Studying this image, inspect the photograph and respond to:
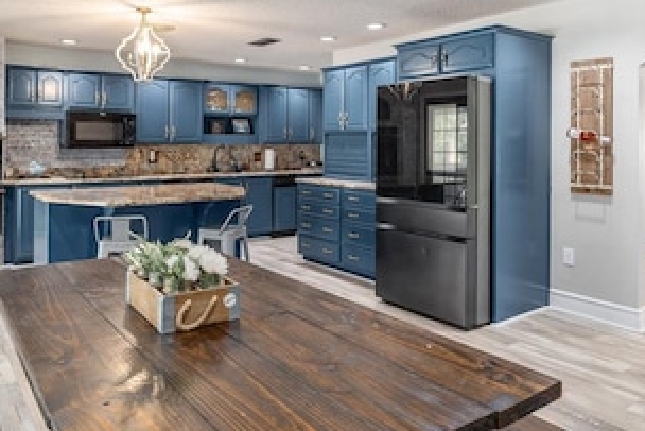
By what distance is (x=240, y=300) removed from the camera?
2.08m

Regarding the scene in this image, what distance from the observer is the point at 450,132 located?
159 inches

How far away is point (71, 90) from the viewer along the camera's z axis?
652cm

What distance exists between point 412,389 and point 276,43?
5.26 metres

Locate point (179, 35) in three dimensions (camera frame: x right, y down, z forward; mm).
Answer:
(-1497, -1900, 5485)

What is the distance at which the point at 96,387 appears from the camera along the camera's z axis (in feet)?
4.48

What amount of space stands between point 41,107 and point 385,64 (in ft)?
13.3

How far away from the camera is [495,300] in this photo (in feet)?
13.7

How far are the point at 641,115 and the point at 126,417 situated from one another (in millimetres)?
3934

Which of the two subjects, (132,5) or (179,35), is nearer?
(132,5)

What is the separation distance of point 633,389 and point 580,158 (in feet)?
5.73

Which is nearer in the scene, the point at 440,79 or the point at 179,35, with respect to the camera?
the point at 440,79

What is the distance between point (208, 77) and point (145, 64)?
11.4 ft

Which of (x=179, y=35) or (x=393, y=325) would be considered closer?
(x=393, y=325)

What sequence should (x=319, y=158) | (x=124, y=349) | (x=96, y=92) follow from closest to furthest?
(x=124, y=349), (x=96, y=92), (x=319, y=158)

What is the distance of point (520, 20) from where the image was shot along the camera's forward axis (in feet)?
14.4

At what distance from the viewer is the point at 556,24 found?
419cm

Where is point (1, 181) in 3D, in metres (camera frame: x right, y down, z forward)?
(-3.37, -0.39, 5.71)

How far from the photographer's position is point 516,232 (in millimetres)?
4242

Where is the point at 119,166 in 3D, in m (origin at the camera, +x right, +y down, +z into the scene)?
(-2.72, -0.70, 7.29)

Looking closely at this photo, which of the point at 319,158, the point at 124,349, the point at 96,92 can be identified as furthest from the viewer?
the point at 319,158

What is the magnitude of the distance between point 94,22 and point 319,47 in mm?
2517

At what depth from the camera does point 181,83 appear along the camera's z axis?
7.32 m
